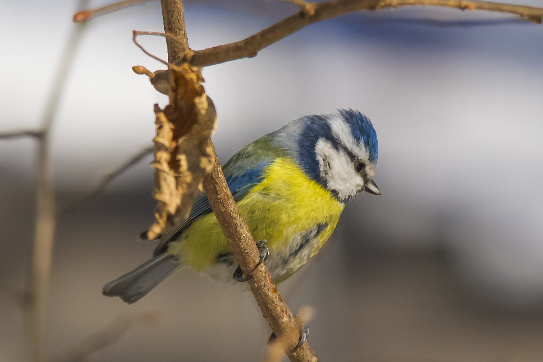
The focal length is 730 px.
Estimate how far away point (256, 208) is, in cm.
23.2
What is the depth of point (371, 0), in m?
0.13
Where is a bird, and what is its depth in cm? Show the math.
Position in the image: (271, 202)
Edge pixels: (124, 299), (373, 132)
Apparent size = √((373 - 124)² + (299 - 132)²) = 300 px
Real size ≈ 10.3 cm
Distance from the camera = focal length × real size / apparent size = 730 × 10.3 / 300 = 25.1 cm
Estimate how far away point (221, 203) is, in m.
0.18
